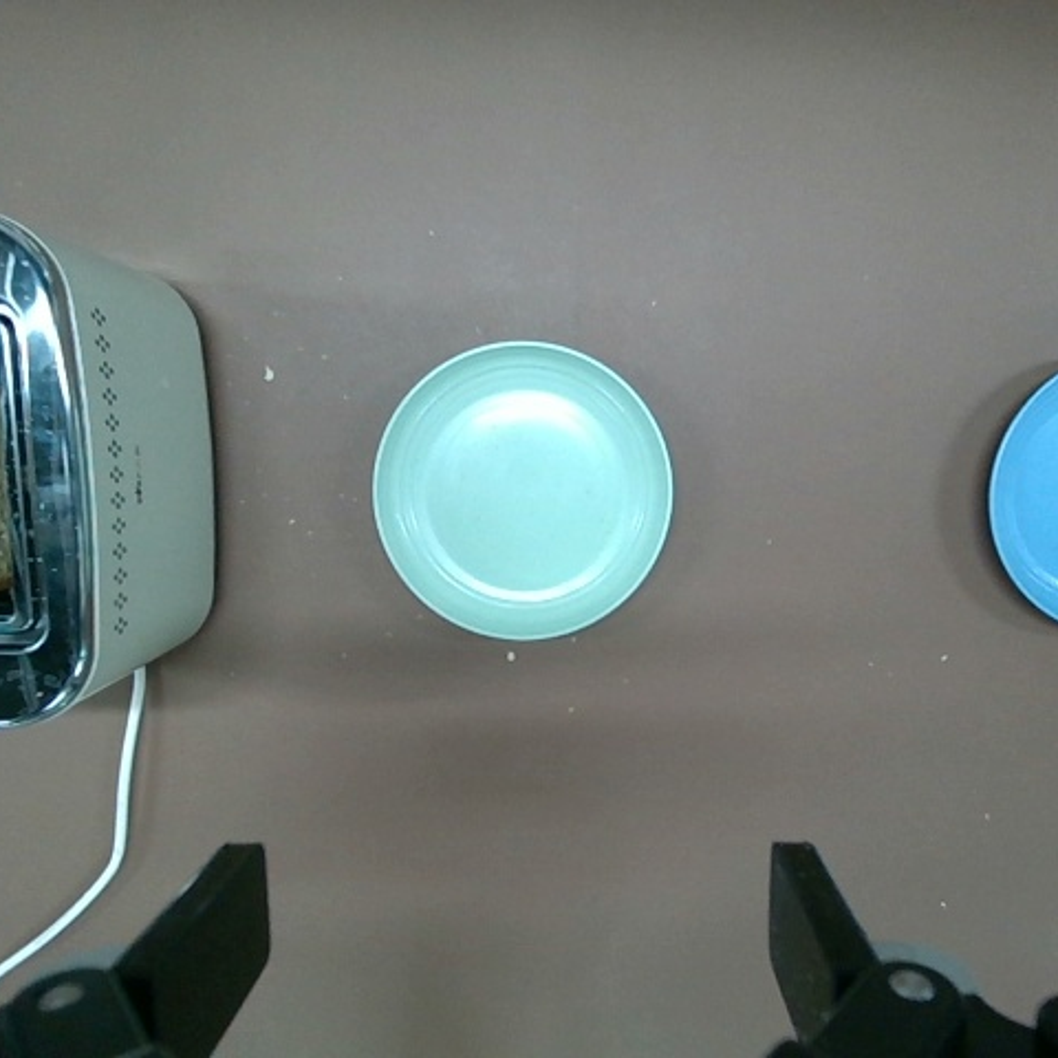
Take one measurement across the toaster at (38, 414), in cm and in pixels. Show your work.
Real span ≈ 23.3 cm
Edges: (38, 236), (38, 719)
Apparent span = 719 - 236 = 483 px
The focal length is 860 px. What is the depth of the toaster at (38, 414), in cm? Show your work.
Depth = focal length * real span / apparent span = 860 * 23.3 / 483 = 41.5 cm
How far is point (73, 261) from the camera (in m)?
0.423
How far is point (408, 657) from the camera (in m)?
0.604
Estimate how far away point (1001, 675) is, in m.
0.623
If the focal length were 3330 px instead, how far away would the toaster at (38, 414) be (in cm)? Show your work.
Depth = focal length * real span / apparent span = 3330 * 23.3 / 483 = 160.6 cm
